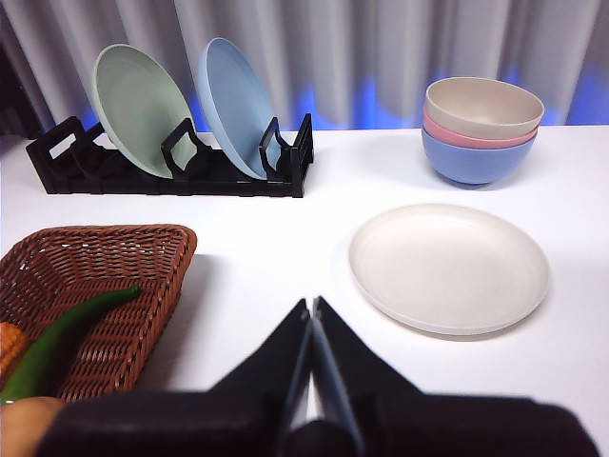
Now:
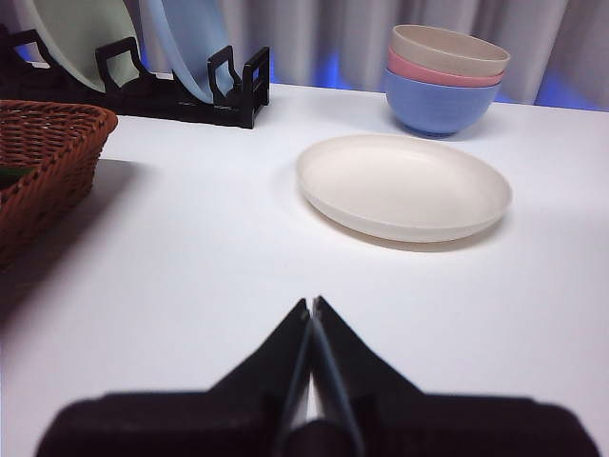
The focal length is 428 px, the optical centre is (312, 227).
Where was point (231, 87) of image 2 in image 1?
[279, 153]
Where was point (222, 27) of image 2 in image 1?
[266, 95]
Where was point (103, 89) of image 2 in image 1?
[170, 176]
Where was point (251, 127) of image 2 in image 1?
[301, 195]
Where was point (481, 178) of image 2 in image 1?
[520, 249]
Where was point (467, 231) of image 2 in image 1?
[509, 322]
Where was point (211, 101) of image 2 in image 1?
[264, 178]
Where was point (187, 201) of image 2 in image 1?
[260, 297]
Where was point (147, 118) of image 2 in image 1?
[209, 196]
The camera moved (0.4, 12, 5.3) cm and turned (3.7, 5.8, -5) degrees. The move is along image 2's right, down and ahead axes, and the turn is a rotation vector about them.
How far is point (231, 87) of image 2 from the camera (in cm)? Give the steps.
In image 1: (279, 153)
Lens distortion: small
With the camera's turn undone = (279, 153) rotated by (-3.7, -5.8, 5) degrees = (241, 176)
Shift in y = 176 - 87 = 89 px
Pixels from centre = 176 - 227 = -51 px
Depth = (focal length * move down - pixels from centre * move ahead) / shift = (428 * 12 - (-51) * 5.3) / 89 = (5136 - (-270.3)) / 89 = 5406.3 / 89 = 60.7 cm
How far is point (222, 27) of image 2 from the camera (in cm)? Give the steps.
In image 1: (266, 95)
Lens distortion: small
With the camera's turn undone = (266, 95) rotated by (-3.7, -5.8, 5) degrees = (233, 118)
Shift in y = 118 - 27 = 91 px
Pixels from centre = 118 - 227 = -109 px
Depth = (focal length * move down - pixels from centre * move ahead) / shift = (428 * 12 - (-109) * 5.3) / 91 = (5136 - (-577.7)) / 91 = 5713.7 / 91 = 62.8 cm
